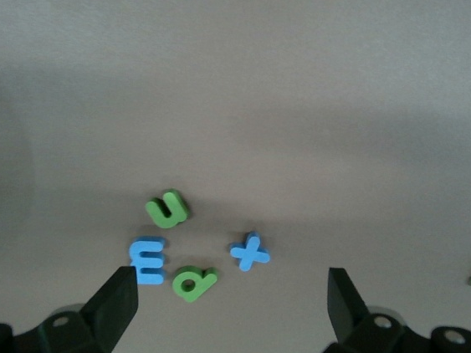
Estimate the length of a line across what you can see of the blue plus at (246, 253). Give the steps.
Actual span ≈ 2.1 cm
Edges: (237, 259), (261, 246)
Apparent span = √((261 - 237)² + (259 - 246)²) = 27 px
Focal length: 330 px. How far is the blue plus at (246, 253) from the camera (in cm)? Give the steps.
Depth = focal length · actual span / apparent span = 330 · 2.1 / 27 = 25.7 cm
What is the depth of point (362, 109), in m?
0.222
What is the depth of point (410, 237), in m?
0.250
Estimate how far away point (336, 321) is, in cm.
13.5
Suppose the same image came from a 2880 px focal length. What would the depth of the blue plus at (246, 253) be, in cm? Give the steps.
Depth = focal length · actual span / apparent span = 2880 · 2.1 / 27 = 224.0 cm
